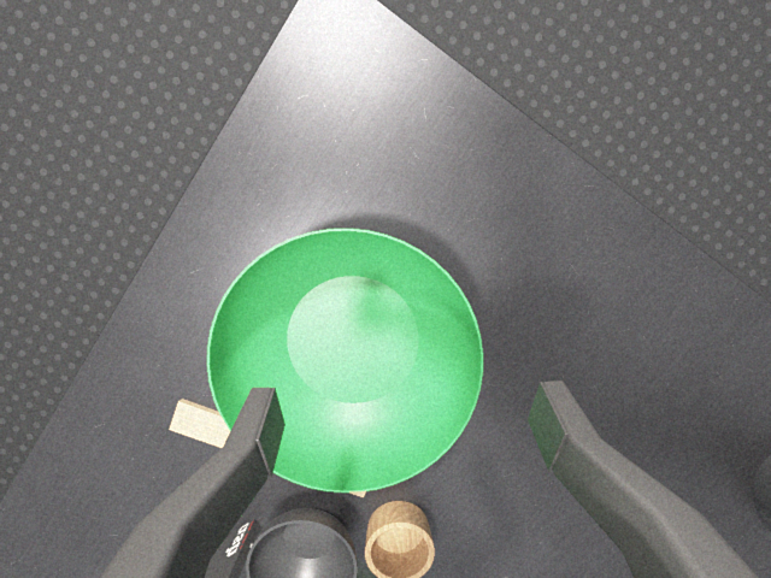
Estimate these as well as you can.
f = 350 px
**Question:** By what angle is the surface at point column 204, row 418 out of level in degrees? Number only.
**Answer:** 1

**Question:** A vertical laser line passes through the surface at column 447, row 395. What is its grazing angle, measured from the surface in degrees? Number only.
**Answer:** 30

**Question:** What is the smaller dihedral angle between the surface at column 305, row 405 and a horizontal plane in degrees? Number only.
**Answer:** 38

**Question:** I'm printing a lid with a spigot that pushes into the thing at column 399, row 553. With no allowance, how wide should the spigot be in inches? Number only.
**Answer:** 2.0

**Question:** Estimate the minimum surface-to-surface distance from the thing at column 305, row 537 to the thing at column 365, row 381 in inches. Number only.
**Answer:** 2.3

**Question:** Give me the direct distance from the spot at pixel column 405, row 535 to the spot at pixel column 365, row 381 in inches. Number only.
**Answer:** 6.4

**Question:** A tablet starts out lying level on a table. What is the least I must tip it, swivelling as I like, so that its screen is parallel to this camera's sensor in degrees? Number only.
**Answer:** 8

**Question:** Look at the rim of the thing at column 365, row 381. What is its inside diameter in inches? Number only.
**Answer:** 7.4

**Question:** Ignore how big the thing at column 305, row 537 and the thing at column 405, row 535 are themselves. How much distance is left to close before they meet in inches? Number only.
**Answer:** 0.3

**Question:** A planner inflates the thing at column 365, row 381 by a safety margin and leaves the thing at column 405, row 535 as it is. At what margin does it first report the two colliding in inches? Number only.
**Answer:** 2.8

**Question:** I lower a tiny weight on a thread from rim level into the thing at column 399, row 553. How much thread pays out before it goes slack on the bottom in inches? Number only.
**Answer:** 1.0

